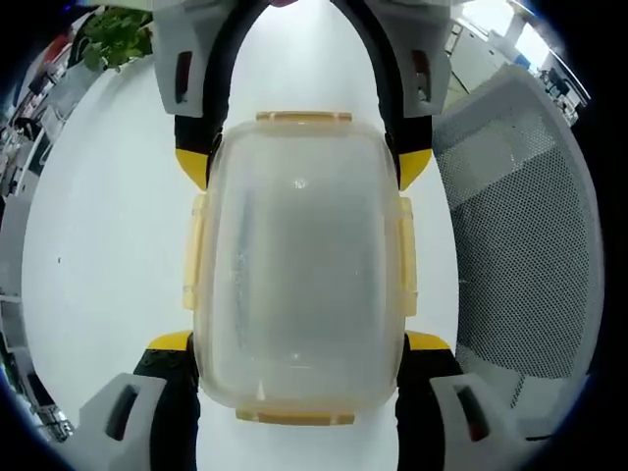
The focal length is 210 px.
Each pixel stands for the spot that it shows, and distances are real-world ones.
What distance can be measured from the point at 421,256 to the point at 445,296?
0.155ft

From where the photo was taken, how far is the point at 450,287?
0.521ft

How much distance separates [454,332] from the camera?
14.9 cm

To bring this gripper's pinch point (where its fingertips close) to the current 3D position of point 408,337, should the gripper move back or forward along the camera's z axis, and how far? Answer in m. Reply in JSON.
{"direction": "back", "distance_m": 0.038}

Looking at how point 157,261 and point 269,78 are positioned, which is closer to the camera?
point 157,261

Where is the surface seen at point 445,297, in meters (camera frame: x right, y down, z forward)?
(0.127, 0.055, 0.157)

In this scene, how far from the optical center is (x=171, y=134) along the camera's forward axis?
0.206 m

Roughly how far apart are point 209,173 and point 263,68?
10.12 inches

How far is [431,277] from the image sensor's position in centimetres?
16.2

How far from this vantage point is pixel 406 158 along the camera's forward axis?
102mm

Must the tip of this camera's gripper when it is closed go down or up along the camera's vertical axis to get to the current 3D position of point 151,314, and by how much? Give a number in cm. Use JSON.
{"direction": "down", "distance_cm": 2.6}

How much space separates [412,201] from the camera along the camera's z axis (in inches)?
7.06

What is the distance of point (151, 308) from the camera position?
0.513 ft

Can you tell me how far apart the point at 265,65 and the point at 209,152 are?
0.268 m

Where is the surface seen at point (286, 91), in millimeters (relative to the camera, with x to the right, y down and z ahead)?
(-29, -188, 219)

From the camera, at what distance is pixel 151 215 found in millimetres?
179

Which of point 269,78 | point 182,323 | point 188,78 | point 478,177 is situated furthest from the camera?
point 269,78

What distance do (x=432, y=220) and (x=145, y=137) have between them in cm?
38.7

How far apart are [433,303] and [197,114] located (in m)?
0.220

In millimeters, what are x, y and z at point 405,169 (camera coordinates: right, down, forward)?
(57, -40, 108)

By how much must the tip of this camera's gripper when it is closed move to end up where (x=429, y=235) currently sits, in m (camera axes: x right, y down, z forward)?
(0.114, -0.053, 0.047)

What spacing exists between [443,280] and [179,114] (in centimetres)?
23.2

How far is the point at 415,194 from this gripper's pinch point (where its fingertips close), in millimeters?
152

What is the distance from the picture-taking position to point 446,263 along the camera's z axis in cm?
16.4

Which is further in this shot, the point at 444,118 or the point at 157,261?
the point at 444,118

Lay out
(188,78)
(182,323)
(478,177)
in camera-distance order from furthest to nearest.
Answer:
(478,177) → (182,323) → (188,78)

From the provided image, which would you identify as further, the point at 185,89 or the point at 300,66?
the point at 300,66
